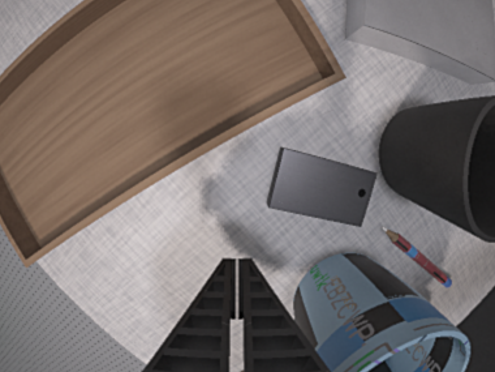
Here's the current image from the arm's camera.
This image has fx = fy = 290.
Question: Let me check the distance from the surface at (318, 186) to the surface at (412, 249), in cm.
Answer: 10.4

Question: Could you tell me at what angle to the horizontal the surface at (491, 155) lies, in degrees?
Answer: 88

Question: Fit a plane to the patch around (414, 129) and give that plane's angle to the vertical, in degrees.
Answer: 3

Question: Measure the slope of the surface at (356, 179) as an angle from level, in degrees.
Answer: 0

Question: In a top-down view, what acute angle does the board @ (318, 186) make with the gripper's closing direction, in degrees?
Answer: 12

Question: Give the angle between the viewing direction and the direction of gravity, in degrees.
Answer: 11

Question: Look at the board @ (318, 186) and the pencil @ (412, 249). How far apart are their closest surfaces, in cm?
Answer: 2.4

